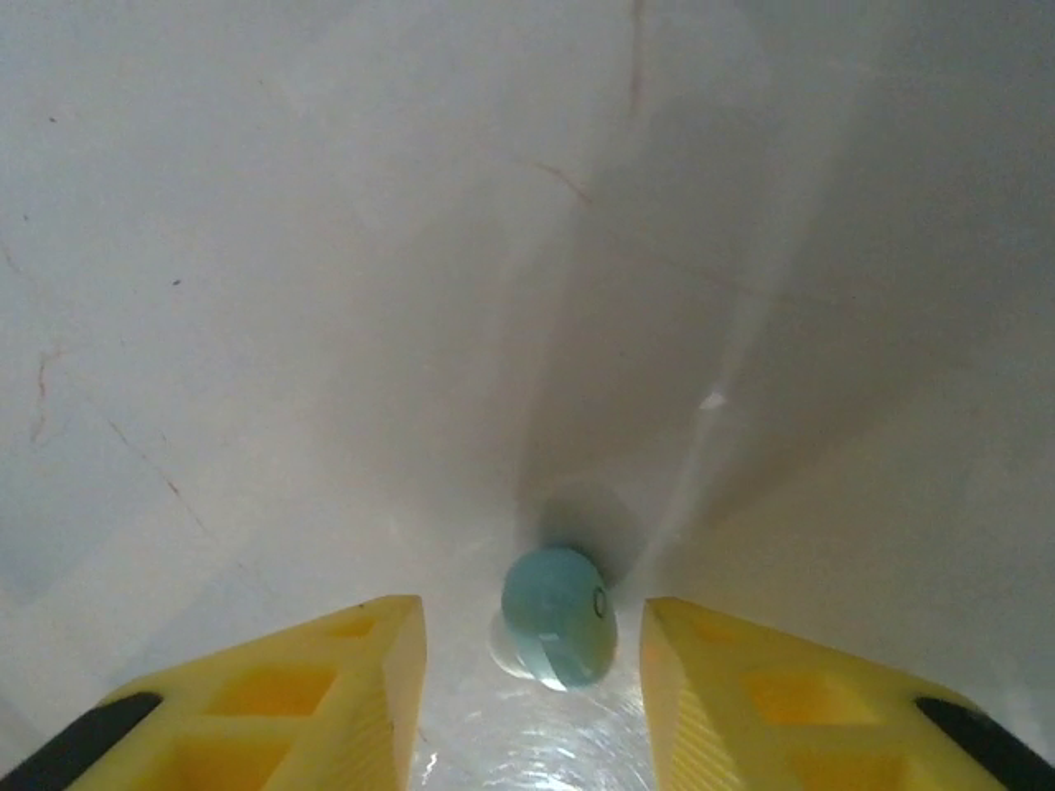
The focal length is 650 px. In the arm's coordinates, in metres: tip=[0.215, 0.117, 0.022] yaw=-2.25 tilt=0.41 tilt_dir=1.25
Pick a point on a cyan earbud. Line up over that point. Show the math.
Cyan earbud: at (557, 613)
Where the gripper would land: (533, 627)
Offset right in the picture ≈ 0.004 m
Offset up in the picture ≈ 0.007 m
Picture right, in the arm's axes = (cos(yaw), sin(yaw)) = (cos(-2.25), sin(-2.25)) = (-0.628, -0.778)
Picture up, in the arm's axes = (-sin(yaw), cos(yaw)) = (0.778, -0.628)
Move = offset right × picture right + offset up × picture up = 0.004 × (-0.628, -0.778) + 0.007 × (0.778, -0.628) = (0.003, -0.008) m
New position = tip + move = (0.215, 0.117) + (0.003, -0.008) = (0.218, 0.109) m
Length of the move = √(0.003² + (-0.008)²) = 0.009 m
Lined up already (within 0.02 m)? 0.009 < 0.02, so yes
